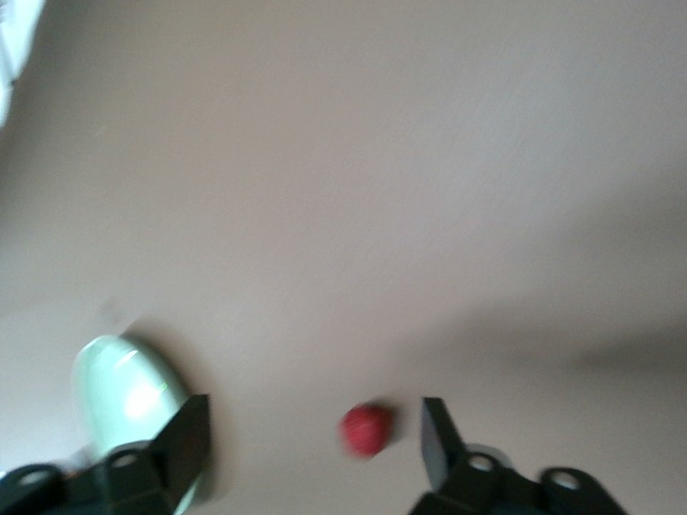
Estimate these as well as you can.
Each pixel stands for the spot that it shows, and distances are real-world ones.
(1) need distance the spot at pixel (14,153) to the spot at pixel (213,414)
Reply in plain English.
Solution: I'd say 391 millimeters.
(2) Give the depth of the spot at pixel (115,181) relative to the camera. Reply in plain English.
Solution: 381 millimeters or so.
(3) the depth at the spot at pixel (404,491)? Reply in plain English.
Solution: It's about 269 millimeters away.
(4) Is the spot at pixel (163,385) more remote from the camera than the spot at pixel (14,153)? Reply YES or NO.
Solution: NO
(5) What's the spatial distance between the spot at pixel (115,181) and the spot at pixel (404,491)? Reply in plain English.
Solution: Straight line: 354 millimeters.
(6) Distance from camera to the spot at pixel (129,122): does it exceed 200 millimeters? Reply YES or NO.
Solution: YES
